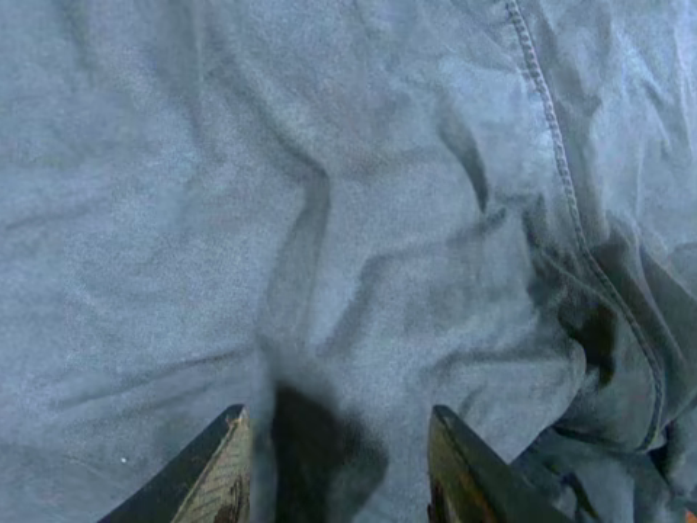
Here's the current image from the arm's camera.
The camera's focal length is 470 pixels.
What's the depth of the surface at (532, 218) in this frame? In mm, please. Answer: 160 mm.
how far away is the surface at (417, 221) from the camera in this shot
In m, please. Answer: 0.143 m.
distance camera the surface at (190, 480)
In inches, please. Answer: 2.5 in.
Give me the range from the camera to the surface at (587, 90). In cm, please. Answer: 16.4 cm.
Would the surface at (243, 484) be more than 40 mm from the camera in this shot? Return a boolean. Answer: True
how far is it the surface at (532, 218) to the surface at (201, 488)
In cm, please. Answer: 13.5 cm.
